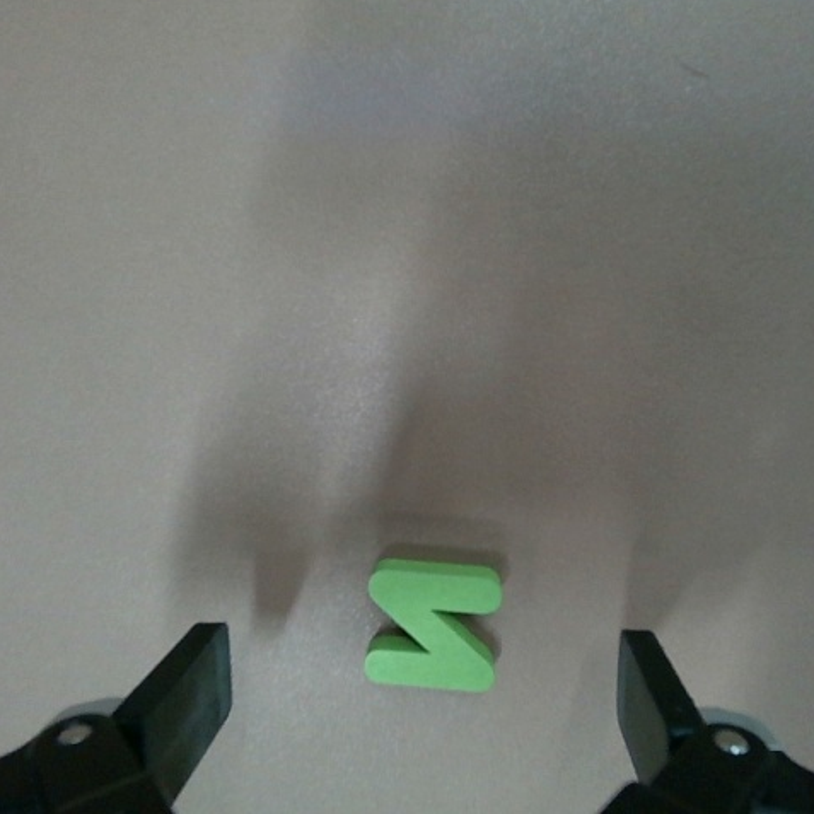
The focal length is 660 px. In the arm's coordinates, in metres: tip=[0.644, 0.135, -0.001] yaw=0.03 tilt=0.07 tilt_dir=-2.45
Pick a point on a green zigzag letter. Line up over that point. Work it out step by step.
Green zigzag letter: pixel (436, 625)
Spot straight below the gripper: (424, 661)
Gap right in the image ≈ 0.003 m
Gap up in the image ≈ 0.012 m
Image right, in the arm's axes = (cos(yaw), sin(yaw)) = (cos(0.03), sin(0.03)) = (1.000, 0.030)
Image up, in the arm's axes = (-sin(yaw), cos(yaw)) = (-0.030, 1.000)
Move = gap right × image right + gap up × image up = 0.003 × (1.000, 0.030) + 0.012 × (-0.030, 1.000) = (0.003, 0.012) m
Goal = tip + move = (0.644, 0.135) + (0.003, 0.012) = (0.647, 0.147) m
Length of the move = √(0.003² + 0.012²) = 0.012 m
Already lined up (within 0.02 m)? 0.012 < 0.02, so yes
